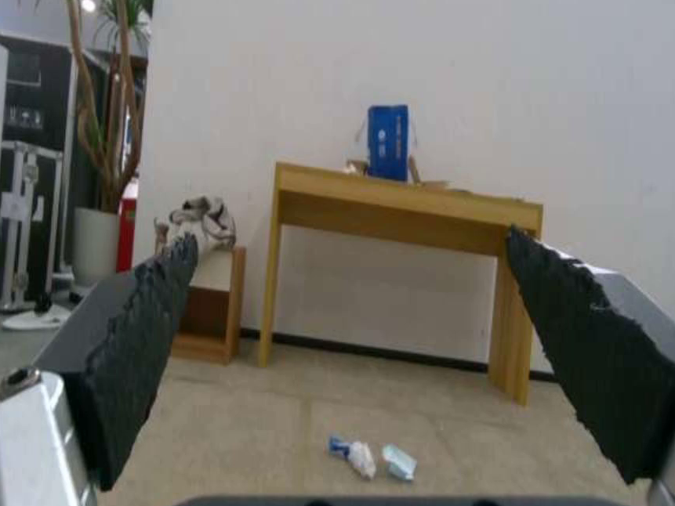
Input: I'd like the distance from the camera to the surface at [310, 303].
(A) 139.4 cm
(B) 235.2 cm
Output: B
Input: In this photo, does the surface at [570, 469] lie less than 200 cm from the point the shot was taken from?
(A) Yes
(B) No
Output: A
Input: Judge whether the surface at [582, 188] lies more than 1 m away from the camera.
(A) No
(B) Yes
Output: B
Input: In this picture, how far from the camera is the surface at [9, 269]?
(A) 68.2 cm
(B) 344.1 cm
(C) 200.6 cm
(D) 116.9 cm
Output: C
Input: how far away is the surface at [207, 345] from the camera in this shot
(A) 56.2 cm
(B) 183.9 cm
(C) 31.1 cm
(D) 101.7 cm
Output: B
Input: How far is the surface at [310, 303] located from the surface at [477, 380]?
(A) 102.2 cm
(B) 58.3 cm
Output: A
